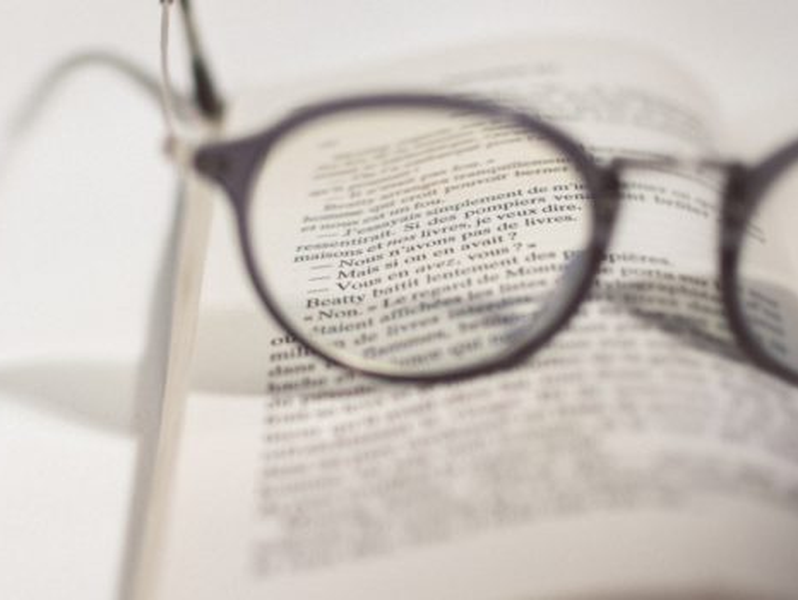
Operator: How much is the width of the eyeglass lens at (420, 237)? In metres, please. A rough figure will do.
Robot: approximately 0.05 metres
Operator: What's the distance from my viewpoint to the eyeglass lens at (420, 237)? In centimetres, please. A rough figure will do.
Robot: approximately 19 centimetres
